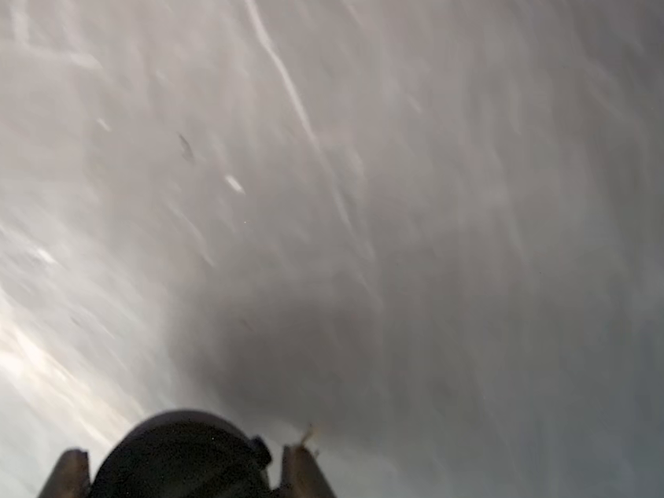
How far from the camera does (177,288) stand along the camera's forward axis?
0.131m

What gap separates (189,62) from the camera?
0.125 metres

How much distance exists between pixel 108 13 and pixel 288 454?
0.336 ft

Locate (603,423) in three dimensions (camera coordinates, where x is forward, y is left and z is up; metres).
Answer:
(0.150, -0.059, -0.036)

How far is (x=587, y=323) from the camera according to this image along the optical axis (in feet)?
0.481

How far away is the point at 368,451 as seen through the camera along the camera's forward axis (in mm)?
142

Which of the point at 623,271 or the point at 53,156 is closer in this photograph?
the point at 53,156

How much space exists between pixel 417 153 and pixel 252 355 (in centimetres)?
6.1

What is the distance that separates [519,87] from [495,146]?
1.4cm

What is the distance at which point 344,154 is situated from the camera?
13.3 centimetres

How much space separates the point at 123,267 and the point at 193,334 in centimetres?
2.4

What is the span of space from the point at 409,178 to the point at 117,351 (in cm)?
8.3

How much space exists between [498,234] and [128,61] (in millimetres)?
98

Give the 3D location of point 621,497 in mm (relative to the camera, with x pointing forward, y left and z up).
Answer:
(152, -62, -52)

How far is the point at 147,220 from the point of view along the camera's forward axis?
12.8 centimetres

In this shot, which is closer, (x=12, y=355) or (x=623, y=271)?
(x=12, y=355)

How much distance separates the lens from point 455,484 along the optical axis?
0.146 meters

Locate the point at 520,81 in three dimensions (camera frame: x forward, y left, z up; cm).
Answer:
(13.8, -4.2, 3.8)

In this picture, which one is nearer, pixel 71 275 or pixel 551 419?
pixel 71 275

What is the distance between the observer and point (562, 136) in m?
0.141

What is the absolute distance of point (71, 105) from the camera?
121 mm
